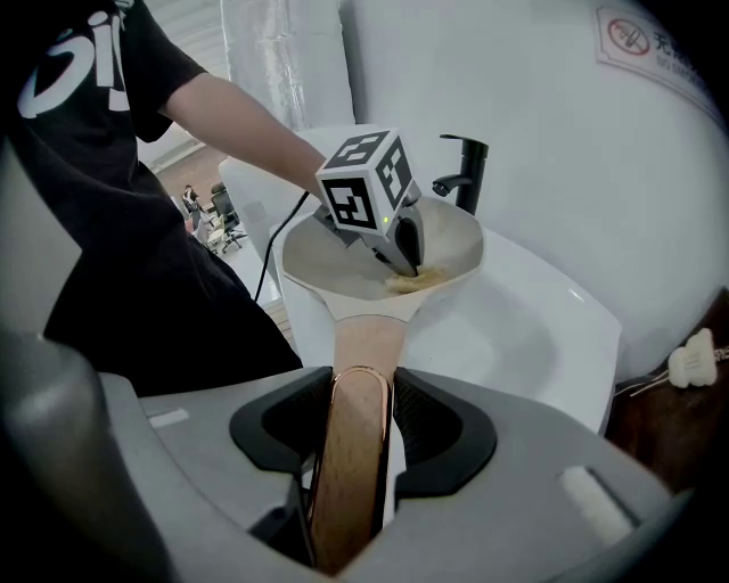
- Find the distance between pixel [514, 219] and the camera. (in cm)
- around 27.0 centimeters
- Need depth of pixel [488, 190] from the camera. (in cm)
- around 29.3 centimeters
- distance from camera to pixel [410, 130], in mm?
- around 365 millimeters
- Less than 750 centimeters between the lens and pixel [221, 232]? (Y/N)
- Y
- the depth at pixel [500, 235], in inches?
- around 12.2 inches
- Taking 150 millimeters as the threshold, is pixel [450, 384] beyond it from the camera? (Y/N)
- N
